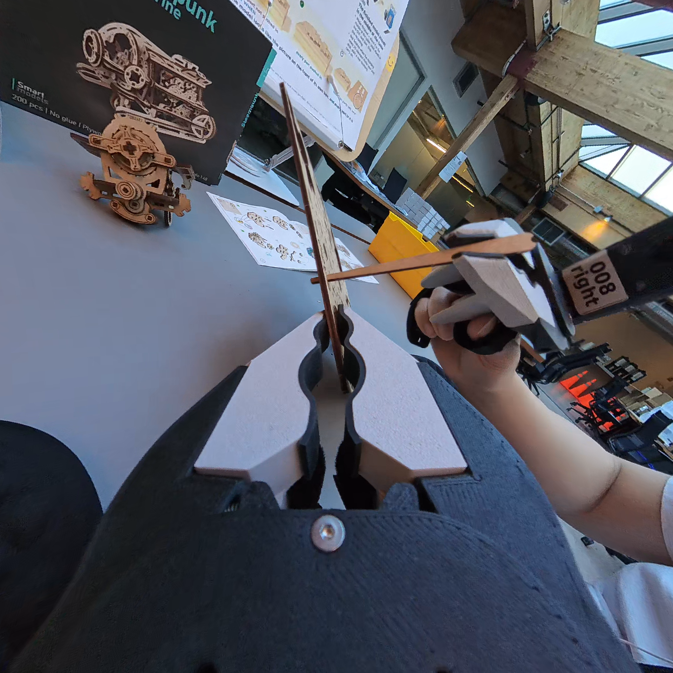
camera depth of the small built wooden gear model at <133, 174>: 21.9 cm
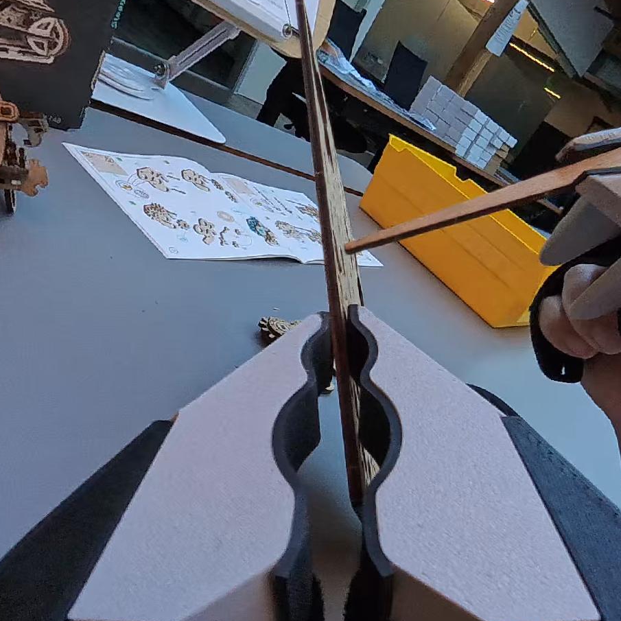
camera depth of the thin wooden sheet at <324, 162>: 16.6 cm
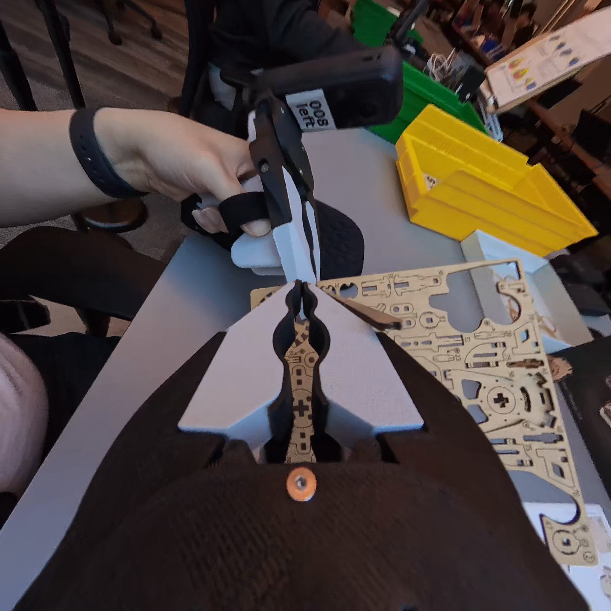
camera depth of the sheet at <479, 380>: 15.0 cm
